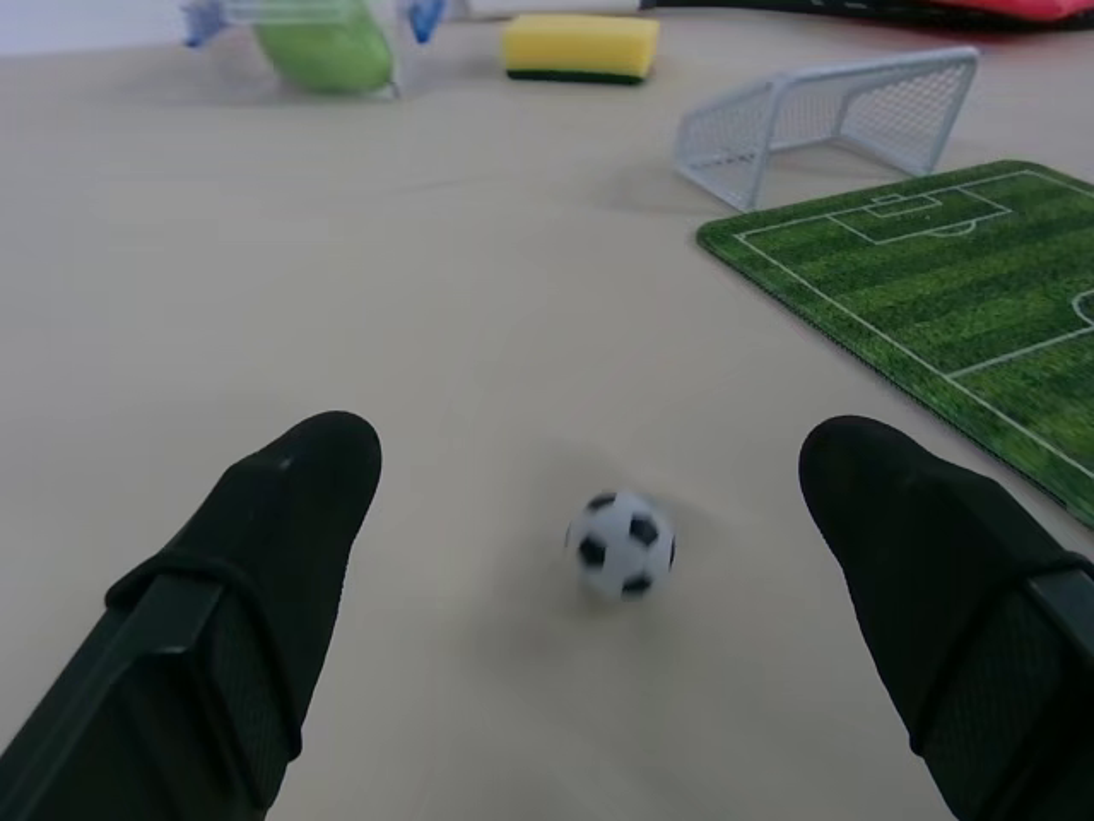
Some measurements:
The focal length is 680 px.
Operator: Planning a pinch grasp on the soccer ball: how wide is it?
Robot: 2.3 centimetres
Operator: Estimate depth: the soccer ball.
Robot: 13.7 centimetres
